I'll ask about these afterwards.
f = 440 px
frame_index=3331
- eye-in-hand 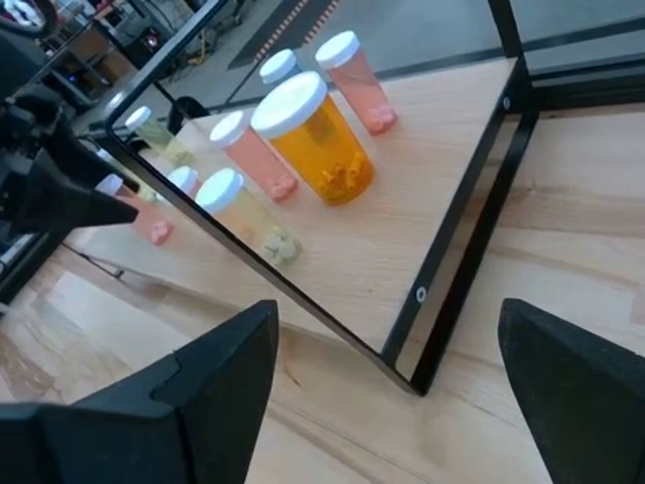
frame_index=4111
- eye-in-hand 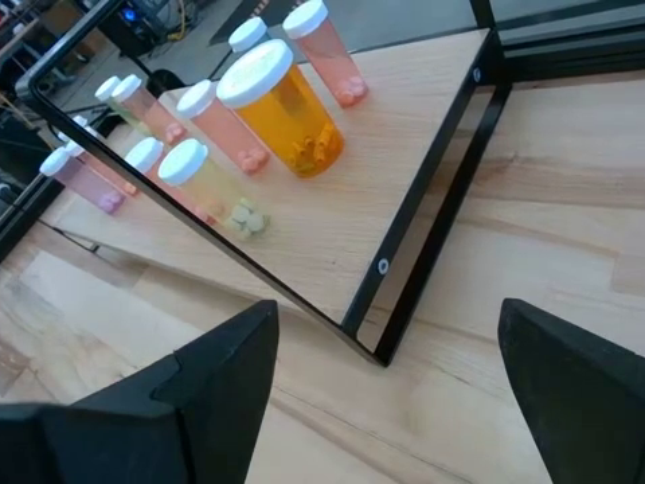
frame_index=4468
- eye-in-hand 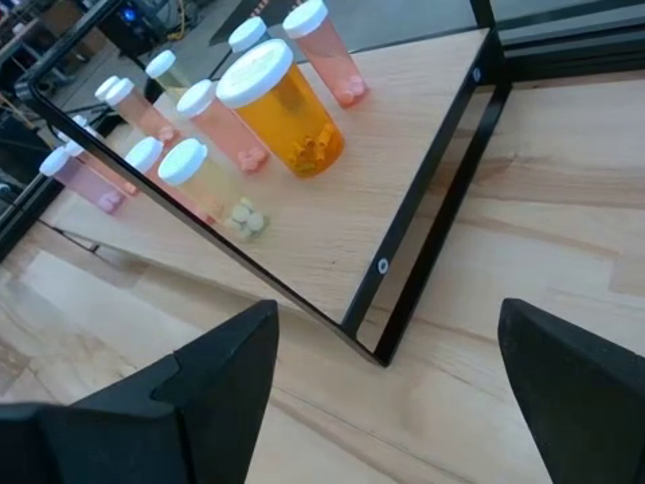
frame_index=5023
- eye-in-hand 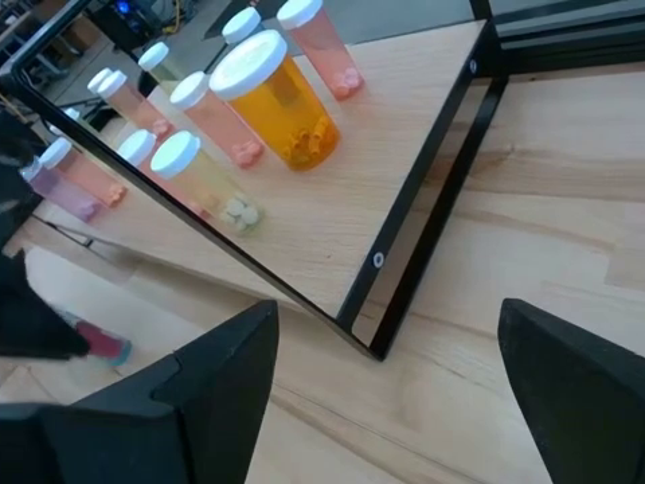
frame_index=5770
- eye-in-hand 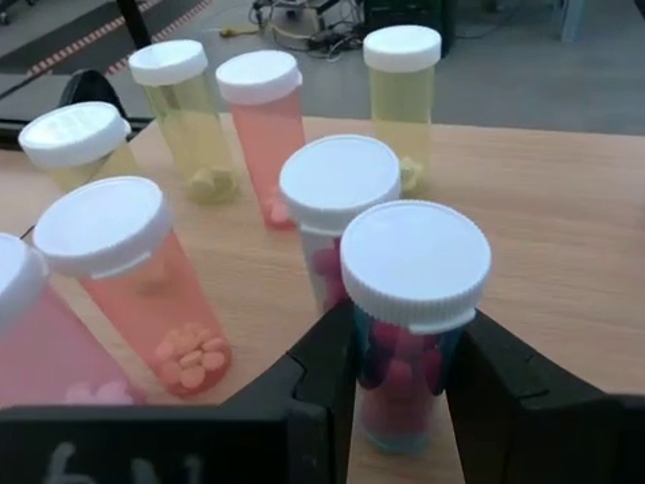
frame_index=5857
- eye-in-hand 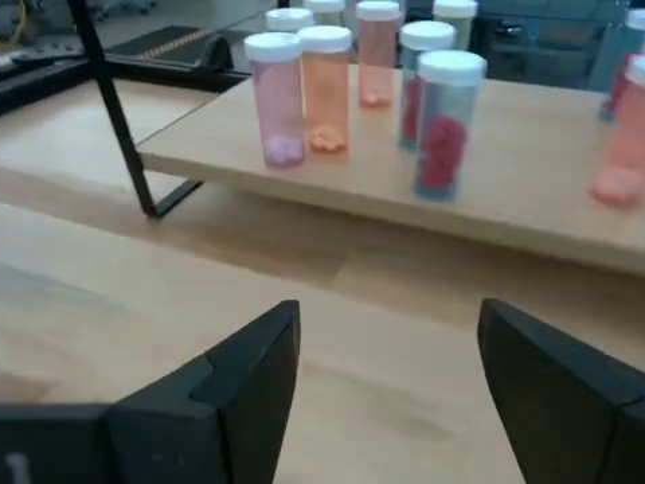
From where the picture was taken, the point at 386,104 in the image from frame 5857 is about 30.8 cm away.
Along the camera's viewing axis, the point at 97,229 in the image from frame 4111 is 36.6 cm out.
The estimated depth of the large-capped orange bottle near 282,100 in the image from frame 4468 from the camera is 20.5 cm.
